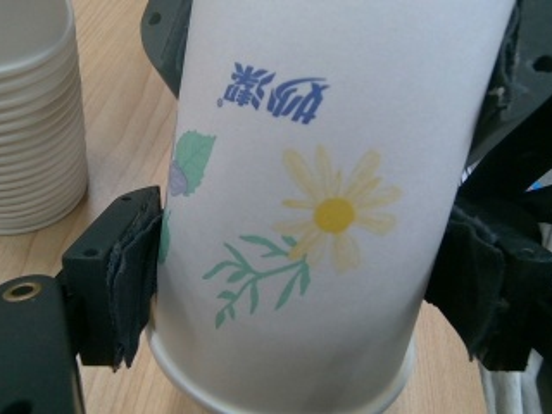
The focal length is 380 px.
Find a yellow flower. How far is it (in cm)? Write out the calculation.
Pixel: (340, 204)
Endpoints: (286, 201), (393, 216)
Span in the image = sqrt((393 - 286)^2 + (216 - 201)^2) = 108 px
Physical span: about 1.9 cm
Depth = focal length * physical span / span in the image = 380 * 1.9 / 108 = 6.7 cm
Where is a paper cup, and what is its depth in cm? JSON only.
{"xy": [330, 102], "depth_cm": 6.0}
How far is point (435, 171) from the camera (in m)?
0.07
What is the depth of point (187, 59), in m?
0.08
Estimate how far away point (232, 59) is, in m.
0.06
